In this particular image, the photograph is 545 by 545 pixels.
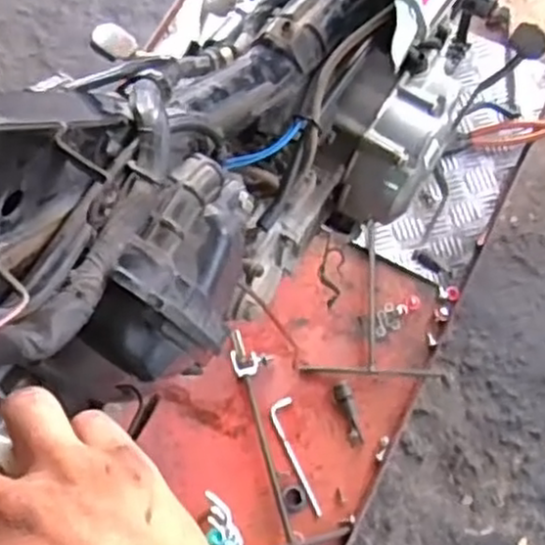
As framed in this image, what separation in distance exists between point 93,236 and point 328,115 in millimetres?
365

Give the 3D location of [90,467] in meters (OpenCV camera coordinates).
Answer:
(-0.062, 0.066, 0.245)

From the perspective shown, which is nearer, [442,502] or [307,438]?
[307,438]

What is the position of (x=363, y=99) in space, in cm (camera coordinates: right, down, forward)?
(8.6, -16.6, 70.3)

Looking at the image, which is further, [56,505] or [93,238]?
[93,238]

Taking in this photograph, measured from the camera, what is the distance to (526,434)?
1388mm

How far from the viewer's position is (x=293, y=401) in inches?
39.06

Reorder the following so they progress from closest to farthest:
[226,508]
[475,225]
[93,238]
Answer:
[93,238], [226,508], [475,225]

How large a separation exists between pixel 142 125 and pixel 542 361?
1224mm

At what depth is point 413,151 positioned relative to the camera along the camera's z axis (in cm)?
69.4

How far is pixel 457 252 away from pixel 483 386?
1.494 feet

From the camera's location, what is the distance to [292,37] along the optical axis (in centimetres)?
58.4

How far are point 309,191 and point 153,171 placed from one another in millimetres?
322

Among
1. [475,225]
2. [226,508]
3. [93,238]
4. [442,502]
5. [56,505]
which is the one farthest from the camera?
[442,502]

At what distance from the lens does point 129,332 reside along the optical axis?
40.0 cm

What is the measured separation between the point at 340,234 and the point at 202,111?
33.0 centimetres

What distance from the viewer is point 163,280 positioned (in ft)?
1.286

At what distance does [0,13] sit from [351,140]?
4.387 feet

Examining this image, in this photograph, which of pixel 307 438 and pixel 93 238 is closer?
pixel 93 238

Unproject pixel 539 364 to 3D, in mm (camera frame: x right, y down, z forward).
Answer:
(511, 176, 1430)

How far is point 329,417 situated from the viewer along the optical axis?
986mm

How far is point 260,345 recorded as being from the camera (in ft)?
3.295

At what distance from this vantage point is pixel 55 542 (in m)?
0.225
